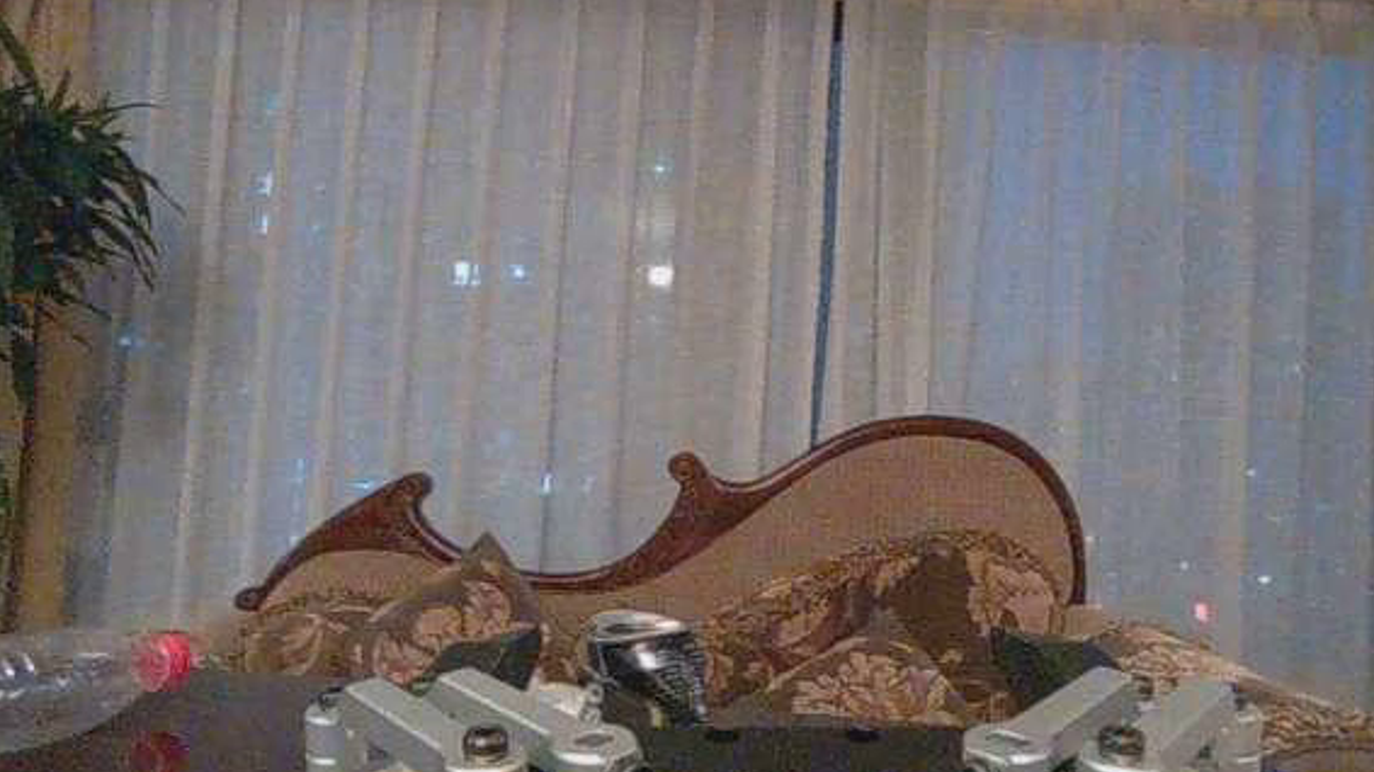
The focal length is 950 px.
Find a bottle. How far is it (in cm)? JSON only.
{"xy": [30, 688], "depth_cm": 50.0}
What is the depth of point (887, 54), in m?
2.639
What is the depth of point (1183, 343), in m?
2.574
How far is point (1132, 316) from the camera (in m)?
2.585
